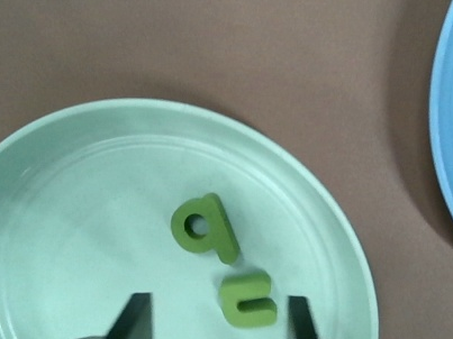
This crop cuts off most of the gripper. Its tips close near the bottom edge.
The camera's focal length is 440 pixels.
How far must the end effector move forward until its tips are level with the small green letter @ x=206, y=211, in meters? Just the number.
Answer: 0.030
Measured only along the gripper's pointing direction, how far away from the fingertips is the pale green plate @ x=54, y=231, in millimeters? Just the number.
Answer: 42
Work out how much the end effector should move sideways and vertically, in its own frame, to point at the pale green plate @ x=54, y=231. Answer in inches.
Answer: left 3.1; up 1.1
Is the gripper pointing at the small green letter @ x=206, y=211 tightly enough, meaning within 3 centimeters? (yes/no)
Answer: no
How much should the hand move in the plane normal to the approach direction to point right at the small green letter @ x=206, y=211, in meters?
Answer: left 0.007; up 0.040
